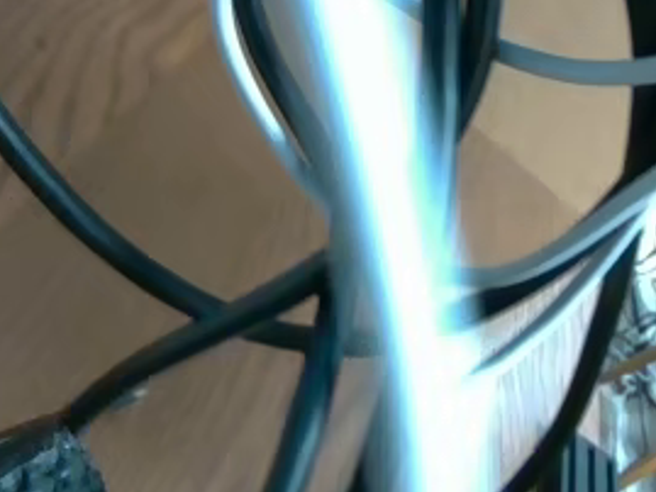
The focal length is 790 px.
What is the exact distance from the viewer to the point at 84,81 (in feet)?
1.81

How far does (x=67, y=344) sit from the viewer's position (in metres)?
0.43

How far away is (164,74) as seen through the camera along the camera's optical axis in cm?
60.5

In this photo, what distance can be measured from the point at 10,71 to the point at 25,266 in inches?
5.75

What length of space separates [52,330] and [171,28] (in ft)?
0.99

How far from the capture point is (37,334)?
42.5cm

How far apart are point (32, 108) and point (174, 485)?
24.6 centimetres

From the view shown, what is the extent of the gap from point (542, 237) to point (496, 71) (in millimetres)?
184

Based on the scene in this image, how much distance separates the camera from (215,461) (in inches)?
17.22

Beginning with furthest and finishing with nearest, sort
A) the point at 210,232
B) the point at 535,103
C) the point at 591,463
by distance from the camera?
the point at 535,103, the point at 591,463, the point at 210,232

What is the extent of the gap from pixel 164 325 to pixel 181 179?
119 mm

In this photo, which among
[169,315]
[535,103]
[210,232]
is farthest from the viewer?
[535,103]

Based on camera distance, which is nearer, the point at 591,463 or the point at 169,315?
the point at 169,315

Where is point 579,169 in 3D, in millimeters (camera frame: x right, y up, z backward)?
(284, 86, -863)

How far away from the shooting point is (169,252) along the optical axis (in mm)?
506

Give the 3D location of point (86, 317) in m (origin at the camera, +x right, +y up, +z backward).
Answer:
(-0.123, -0.037, -0.446)

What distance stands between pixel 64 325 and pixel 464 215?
1.321ft

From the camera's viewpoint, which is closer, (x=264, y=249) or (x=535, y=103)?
(x=264, y=249)

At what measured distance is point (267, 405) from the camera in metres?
0.48

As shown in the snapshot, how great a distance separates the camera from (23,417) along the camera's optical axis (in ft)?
1.30

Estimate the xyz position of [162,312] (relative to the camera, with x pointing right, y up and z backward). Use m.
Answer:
(-0.091, -0.037, -0.475)

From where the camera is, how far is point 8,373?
0.41m

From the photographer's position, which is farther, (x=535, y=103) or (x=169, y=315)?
(x=535, y=103)
